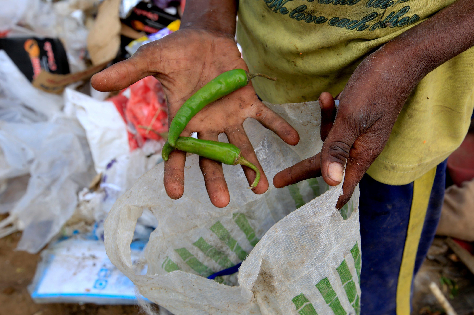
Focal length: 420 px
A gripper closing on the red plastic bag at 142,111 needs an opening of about 11.4 cm.
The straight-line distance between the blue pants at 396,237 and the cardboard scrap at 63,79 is 61.6 cm.
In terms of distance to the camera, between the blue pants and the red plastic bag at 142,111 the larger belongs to the red plastic bag.
